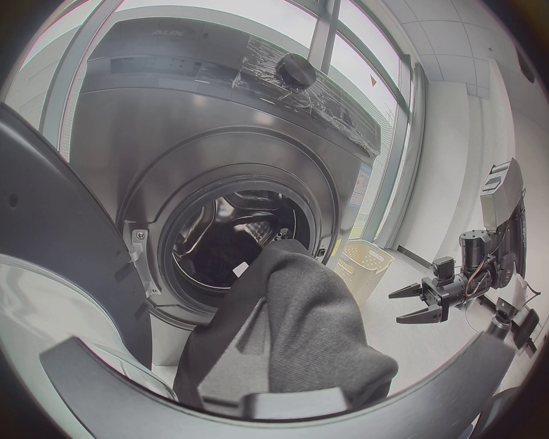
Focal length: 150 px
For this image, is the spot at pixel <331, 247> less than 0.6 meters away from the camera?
Yep
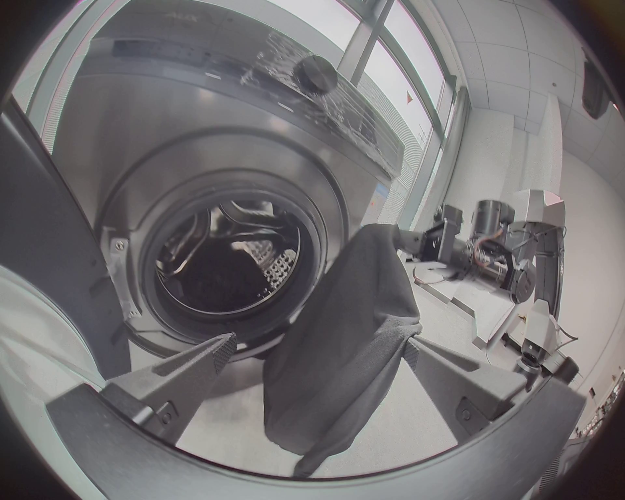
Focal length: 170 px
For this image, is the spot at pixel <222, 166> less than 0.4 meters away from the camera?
Yep
